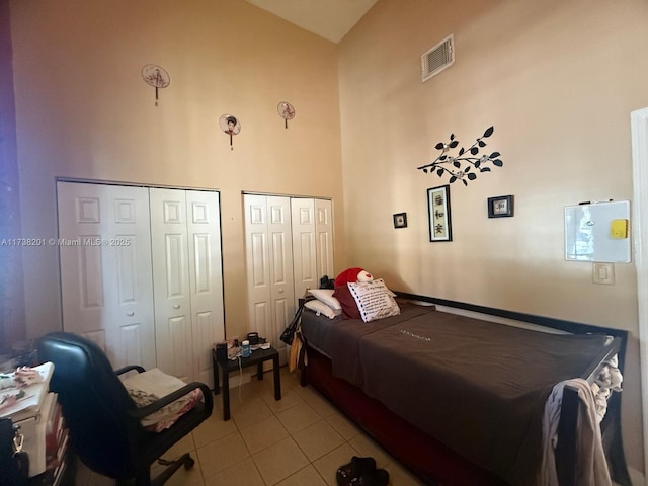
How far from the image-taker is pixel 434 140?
2.26 metres

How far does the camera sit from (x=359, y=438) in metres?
1.80

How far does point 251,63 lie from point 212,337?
2.89 m

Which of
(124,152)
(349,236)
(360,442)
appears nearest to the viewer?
(360,442)

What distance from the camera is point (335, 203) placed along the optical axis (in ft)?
10.9

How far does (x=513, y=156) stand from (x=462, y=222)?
577 mm

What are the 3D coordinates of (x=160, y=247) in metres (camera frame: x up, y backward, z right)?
(-0.04, -2.22, -1.45)

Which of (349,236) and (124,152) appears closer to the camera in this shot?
(124,152)

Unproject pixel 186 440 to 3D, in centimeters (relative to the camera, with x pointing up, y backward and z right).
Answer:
(-145, -183, -100)

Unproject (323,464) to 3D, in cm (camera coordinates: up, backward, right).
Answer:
(-140, -159, 0)

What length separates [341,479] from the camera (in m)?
1.43

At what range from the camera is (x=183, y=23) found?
2.35 meters

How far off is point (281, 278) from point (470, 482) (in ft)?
7.19

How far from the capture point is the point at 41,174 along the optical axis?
70.7 inches

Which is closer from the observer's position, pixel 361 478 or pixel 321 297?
pixel 361 478

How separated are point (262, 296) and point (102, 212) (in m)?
1.56

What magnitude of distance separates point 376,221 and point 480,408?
2.08 m

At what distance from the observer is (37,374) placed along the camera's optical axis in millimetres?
1002

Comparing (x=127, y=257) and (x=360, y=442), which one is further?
(x=127, y=257)

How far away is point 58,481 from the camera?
38.2 inches

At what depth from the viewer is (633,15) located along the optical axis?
1312 mm

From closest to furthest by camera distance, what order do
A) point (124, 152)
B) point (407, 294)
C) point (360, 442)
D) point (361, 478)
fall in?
point (361, 478)
point (360, 442)
point (124, 152)
point (407, 294)

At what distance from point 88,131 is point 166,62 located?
93 centimetres
